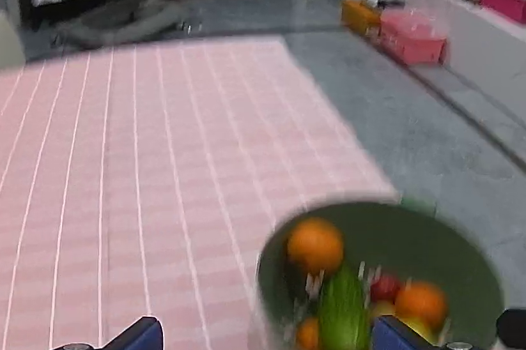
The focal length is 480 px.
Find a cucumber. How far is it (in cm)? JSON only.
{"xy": [344, 326], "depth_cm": 30.2}
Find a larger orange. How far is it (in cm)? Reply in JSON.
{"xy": [316, 242], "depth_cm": 38.0}
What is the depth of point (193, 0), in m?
2.698
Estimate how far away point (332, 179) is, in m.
0.581
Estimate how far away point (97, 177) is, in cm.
56.6
